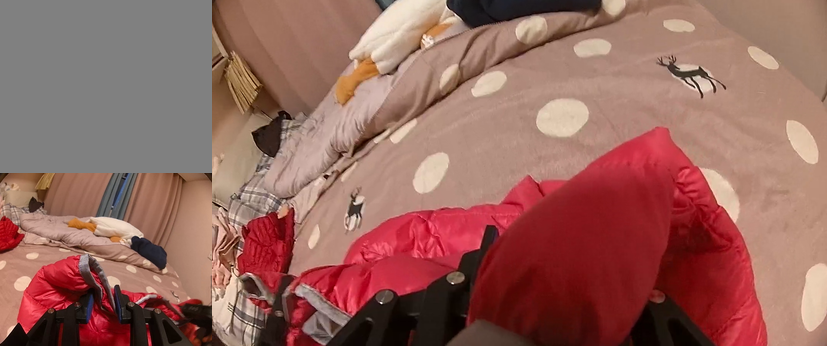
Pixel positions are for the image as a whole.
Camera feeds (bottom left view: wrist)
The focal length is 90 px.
closest to cam between the point at (78, 227) and the red puffer jacket @ (51, 290)? Tell me briefly.
The red puffer jacket @ (51, 290) is nearer the lens.
Say the depth of the polka-dot bed @ (51, 258). Tell me briefly.
36.6cm, roughly.
what depth is the point at (158, 216) at
Tell me briefly.
Its depth is about 117.9cm.
Find the distance between the point at (35, 236) and the camera. Tell me briefly.
Estimated at 49.4cm.
I need to know which of the point at (154, 267) and the point at (38, 268) is farther from the camera. Tell me briefly.
The point at (154, 267) is the more distant one.
For this image, is the camera closer to the point at (103, 222) or not, when compared with the point at (165, 206)? True or false?
true
Tell me the distance between the point at (158, 216) and the polka-dot bed @ (51, 258). Tell me briefly.
156.6cm or so.
